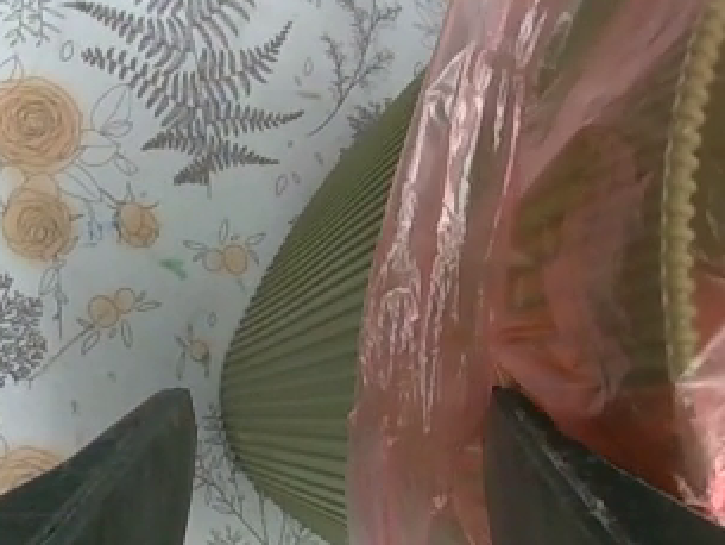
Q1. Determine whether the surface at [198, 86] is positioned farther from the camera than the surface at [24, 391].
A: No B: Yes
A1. B

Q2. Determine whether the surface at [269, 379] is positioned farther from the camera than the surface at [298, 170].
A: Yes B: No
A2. B

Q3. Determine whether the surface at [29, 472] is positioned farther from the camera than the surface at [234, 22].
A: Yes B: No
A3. B

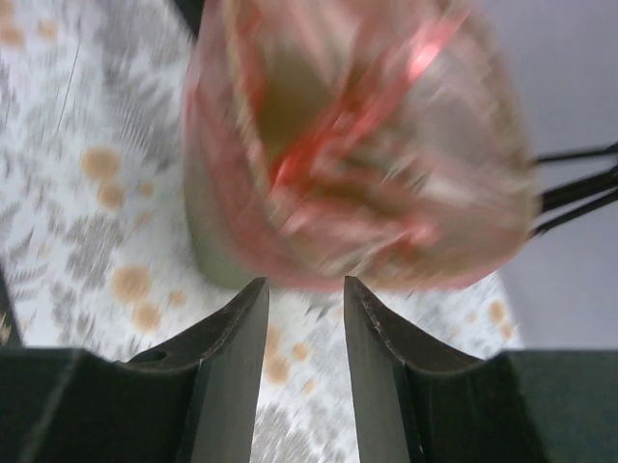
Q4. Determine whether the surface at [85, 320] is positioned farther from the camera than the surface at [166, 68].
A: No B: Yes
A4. A

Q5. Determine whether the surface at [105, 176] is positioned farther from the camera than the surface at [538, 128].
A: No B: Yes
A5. A

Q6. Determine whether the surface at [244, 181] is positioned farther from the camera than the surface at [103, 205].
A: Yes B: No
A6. B

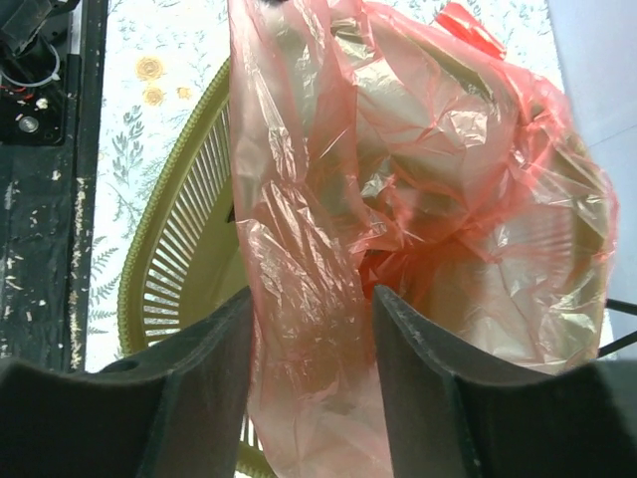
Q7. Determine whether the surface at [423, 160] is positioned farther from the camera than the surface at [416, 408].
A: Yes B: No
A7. A

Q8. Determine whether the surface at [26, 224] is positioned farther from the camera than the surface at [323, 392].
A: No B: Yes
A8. B

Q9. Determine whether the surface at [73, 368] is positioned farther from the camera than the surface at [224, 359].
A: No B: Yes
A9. B

